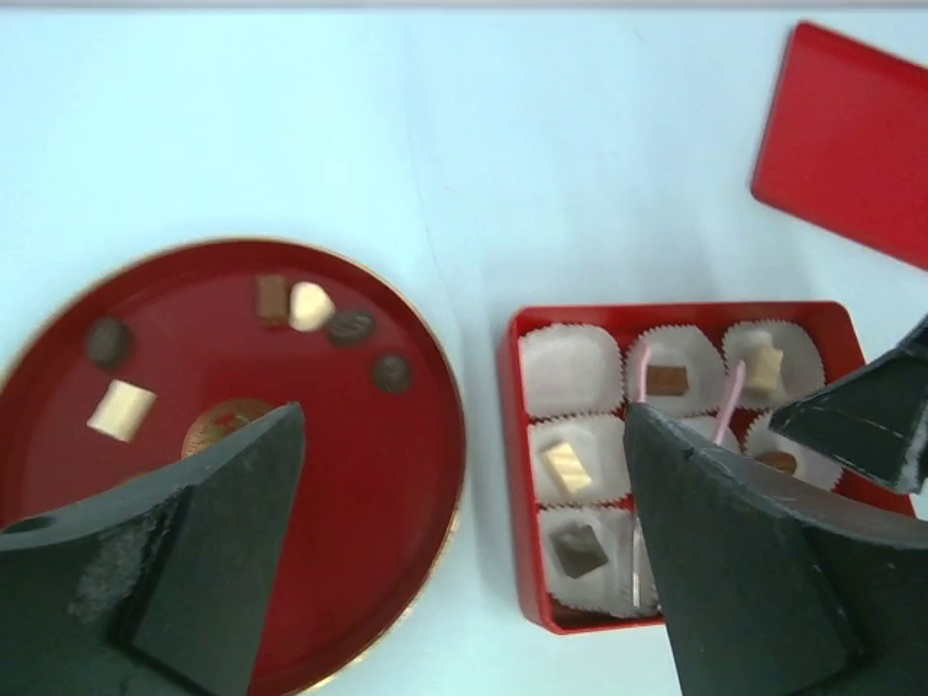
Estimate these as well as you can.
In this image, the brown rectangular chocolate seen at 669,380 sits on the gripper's right.
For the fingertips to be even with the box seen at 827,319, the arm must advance 19.8 centimeters.
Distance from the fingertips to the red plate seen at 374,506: 24.7 centimeters.
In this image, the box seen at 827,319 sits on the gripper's right.
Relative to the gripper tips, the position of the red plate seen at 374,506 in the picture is lower.
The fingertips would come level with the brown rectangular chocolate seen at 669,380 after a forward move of 16.6 centimeters.
